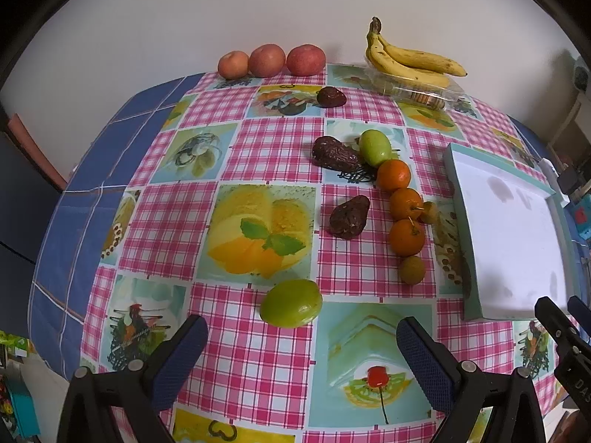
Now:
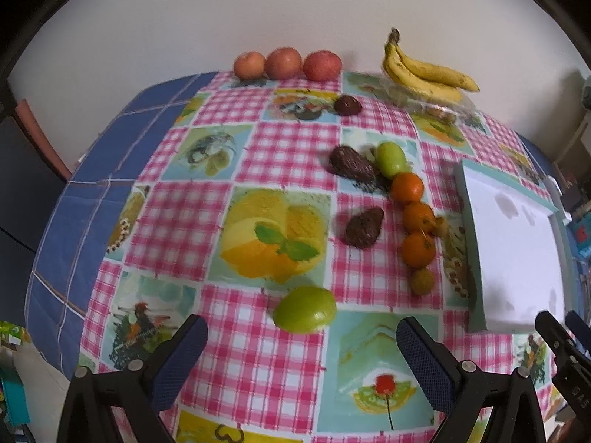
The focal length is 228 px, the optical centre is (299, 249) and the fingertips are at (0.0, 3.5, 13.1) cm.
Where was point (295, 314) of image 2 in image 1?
[282, 308]
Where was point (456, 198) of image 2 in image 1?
[447, 184]
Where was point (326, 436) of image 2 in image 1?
[318, 431]
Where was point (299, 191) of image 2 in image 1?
[283, 185]
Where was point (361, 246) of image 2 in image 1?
[347, 236]
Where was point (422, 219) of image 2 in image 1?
[409, 206]
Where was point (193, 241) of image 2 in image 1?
[182, 241]
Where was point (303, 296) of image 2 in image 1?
[288, 289]
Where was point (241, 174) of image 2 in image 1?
[227, 172]
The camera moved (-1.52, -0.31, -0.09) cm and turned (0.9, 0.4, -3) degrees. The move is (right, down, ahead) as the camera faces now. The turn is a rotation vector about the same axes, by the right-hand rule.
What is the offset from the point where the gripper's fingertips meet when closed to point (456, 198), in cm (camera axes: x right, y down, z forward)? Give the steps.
In image 1: (447, 184)
Lens distortion: too large to triangulate
Depth ≈ 24.7 cm
Right of the camera ≈ 21.0 cm
Down from the camera ≈ -6.8 cm
Offset = (right, down, depth) − fingertips = (21.0, -6.8, 24.7) − (0.0, 3.5, 13.1) = (21.0, -10.3, 11.6) cm
Is that point where the fingertips would close? no
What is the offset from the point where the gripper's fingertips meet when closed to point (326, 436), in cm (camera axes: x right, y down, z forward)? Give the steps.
In image 1: (318, 431)
Lens distortion: too large to triangulate
Depth ≈ 14.1 cm
Right of the camera ≈ 2.2 cm
Down from the camera ≈ 15.5 cm
Offset = (right, down, depth) − fingertips = (2.2, 15.5, 14.1) − (0.0, 3.5, 13.1) = (2.2, 12.0, 1.0) cm
Is that point where the fingertips would close? no
